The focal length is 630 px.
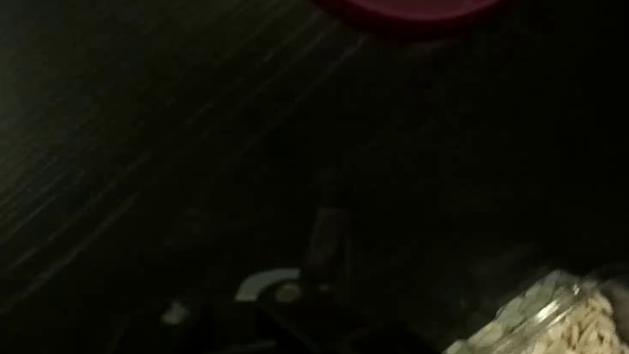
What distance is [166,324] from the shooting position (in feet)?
0.357

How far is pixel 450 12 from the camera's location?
0.340 m

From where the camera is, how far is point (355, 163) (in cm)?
36.7

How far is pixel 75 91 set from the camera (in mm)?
343

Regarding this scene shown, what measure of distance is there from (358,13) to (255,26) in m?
0.057

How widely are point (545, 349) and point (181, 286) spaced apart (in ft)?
0.715

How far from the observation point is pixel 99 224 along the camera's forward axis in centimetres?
35.8

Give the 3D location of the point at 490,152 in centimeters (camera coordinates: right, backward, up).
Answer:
(10.8, -37.5, 1.5)

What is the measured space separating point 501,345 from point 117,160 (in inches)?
9.71

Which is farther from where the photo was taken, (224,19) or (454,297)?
(454,297)

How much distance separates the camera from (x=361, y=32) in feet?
1.158

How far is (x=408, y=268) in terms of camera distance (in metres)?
0.384

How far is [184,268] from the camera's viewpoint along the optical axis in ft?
1.207

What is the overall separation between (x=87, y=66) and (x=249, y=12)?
8.8 cm

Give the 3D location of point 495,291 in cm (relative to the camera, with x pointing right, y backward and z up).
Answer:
(11.6, -39.4, -7.4)

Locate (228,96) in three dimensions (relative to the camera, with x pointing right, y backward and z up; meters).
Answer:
(-0.046, -0.352, 0.044)

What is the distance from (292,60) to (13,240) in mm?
176

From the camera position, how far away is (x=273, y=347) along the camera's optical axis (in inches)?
4.45

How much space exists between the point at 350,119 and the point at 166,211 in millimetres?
115
